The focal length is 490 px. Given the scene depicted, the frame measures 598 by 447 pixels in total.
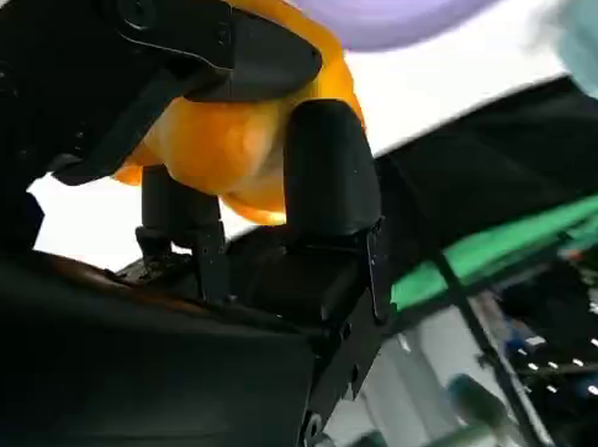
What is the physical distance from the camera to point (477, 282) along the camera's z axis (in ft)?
3.973

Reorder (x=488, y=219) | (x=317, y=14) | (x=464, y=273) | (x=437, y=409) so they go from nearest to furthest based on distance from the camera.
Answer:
(x=317, y=14)
(x=488, y=219)
(x=464, y=273)
(x=437, y=409)

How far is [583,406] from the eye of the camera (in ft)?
14.393

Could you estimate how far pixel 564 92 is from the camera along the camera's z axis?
883 mm

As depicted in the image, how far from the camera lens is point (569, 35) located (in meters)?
0.388

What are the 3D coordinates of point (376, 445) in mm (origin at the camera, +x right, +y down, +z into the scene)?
(199, 568, 1224)

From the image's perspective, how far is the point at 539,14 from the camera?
0.385 m

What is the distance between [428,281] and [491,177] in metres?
0.219

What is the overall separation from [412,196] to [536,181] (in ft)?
0.736

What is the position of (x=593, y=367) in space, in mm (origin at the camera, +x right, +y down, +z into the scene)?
(2730, 1341, 4322)

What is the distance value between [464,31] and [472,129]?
0.535 metres

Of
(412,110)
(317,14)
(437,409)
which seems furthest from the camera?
(437,409)

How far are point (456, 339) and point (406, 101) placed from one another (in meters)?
1.609

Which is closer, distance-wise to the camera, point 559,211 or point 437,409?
point 559,211

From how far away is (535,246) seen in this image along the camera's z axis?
3.554 ft

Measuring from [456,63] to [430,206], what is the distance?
43.9cm

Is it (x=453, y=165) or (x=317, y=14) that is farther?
(x=453, y=165)

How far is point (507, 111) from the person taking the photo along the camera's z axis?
0.877m

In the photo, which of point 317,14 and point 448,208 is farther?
point 448,208

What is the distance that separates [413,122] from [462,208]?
0.378 meters

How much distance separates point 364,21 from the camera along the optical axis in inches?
10.90

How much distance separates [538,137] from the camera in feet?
2.809

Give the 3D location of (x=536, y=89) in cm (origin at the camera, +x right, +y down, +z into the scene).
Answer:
(45.1, -25.6, 89.0)
